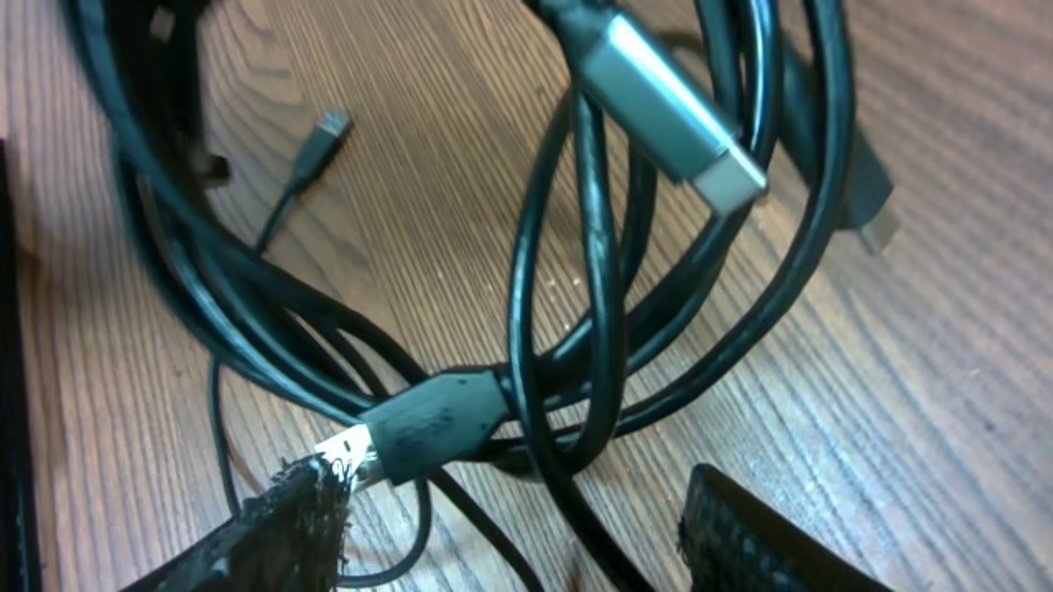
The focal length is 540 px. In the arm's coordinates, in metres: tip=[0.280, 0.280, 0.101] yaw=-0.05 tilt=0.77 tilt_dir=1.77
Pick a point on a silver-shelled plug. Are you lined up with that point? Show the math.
Silver-shelled plug: pixel (675, 114)
Where the gripper would land if it went straight down: (592, 478)
Error right in the picture ≈ 0.029 m
Error up in the picture ≈ 0.045 m
Picture right, in the arm's axes = (cos(yaw), sin(yaw)) = (cos(-0.05), sin(-0.05)) = (0.999, -0.050)
Picture up, in the arm's axes = (-sin(yaw), cos(yaw)) = (0.050, 0.999)
Move = error right × picture right + error up × picture up = 0.029 × (0.999, -0.050) + 0.045 × (0.050, 0.999) = (0.031, 0.044) m
Target = tip + move = (0.280, 0.280) + (0.031, 0.044) = (0.311, 0.324) m
Length of the move = √(0.031² + 0.044²) = 0.054 m
Lined up (within 0.02 m)? 0.054 ≥ 0.02, so no
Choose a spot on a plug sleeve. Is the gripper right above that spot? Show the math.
Plug sleeve: pixel (438, 418)
Where the gripper would land if it went straight down: (592, 478)
Error right in the picture ≈ -0.014 m
Error up in the picture ≈ 0.011 m
Picture right, in the arm's axes = (cos(yaw), sin(yaw)) = (cos(-0.05), sin(-0.05)) = (0.999, -0.050)
Picture up, in the arm's axes = (-sin(yaw), cos(yaw)) = (0.050, 0.999)
Move = error right × picture right + error up × picture up = -0.014 × (0.999, -0.050) + 0.011 × (0.050, 0.999) = (-0.013, 0.012) m
Target = tip + move = (0.280, 0.280) + (-0.013, 0.012) = (0.267, 0.292) m
Length of the move = √((-0.013)² + 0.012²) = 0.018 m
Lined up (within 0.02 m)? 0.018 < 0.02, so yes
